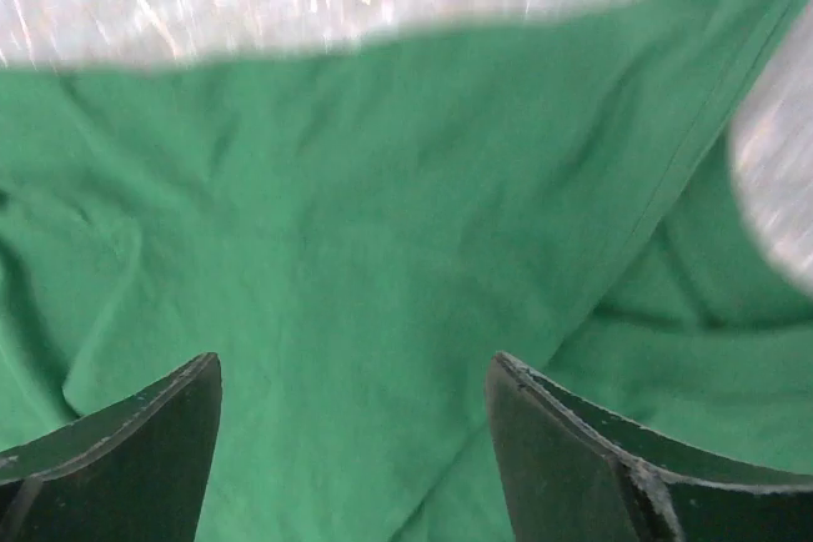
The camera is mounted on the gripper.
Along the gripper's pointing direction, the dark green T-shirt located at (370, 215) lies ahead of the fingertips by 10.6 cm.
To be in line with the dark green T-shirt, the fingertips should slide 0.7 cm right.
